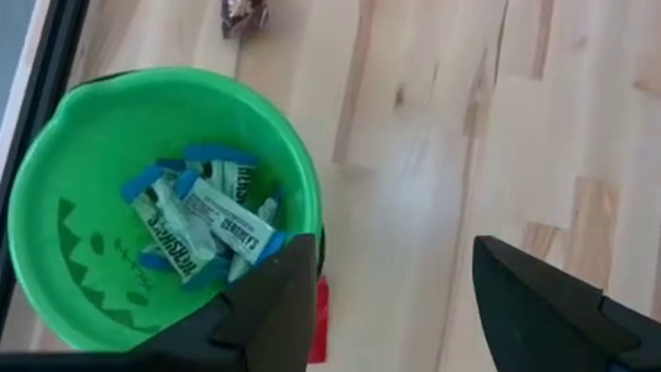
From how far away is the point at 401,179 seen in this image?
15.95 inches

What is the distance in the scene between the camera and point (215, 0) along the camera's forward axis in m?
0.408

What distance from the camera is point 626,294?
407mm

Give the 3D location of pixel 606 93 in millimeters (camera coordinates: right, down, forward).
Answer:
(256, -85, 419)

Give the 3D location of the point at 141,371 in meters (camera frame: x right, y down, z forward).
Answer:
(-0.014, 0.014, 0.036)

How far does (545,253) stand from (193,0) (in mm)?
378

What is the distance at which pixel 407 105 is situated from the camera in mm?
409

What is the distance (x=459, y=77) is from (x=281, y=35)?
0.532ft

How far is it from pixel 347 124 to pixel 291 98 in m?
0.054

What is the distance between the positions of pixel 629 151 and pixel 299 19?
323mm

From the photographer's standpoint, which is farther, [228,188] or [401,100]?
[401,100]

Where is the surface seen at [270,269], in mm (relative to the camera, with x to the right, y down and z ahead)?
(-11, 15, 85)

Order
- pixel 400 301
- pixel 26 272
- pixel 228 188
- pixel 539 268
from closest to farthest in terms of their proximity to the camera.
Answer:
1. pixel 539 268
2. pixel 26 272
3. pixel 228 188
4. pixel 400 301

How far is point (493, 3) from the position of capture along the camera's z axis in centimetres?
41.9

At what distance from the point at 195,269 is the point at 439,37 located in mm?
283

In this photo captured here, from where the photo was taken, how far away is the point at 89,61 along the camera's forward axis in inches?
15.72

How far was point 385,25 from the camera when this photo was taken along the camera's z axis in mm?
413

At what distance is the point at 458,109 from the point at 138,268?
290mm

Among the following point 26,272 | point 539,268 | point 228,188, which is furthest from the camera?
point 228,188

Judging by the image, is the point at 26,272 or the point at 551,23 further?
the point at 551,23

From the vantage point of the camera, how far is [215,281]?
0.360 meters

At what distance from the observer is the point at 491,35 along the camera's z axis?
0.417 meters
